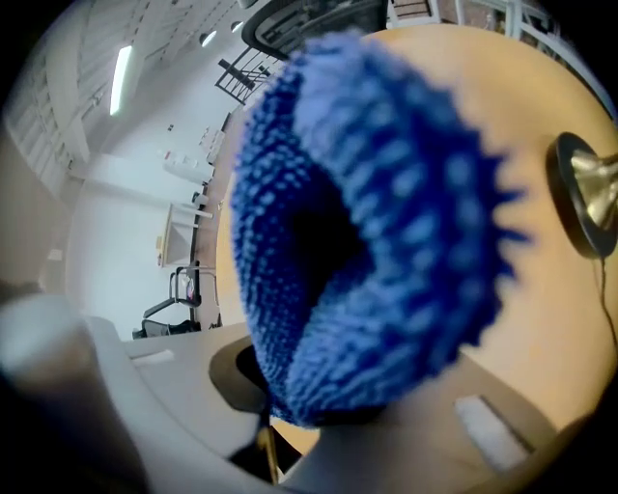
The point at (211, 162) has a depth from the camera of 2774 millimetres.
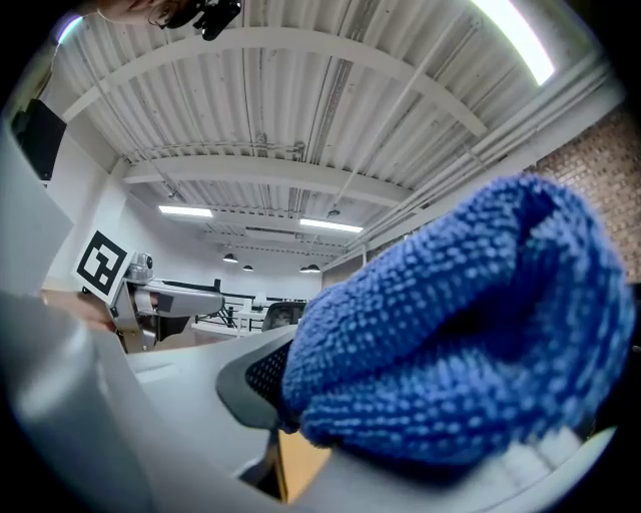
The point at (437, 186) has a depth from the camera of 1671 millimetres.
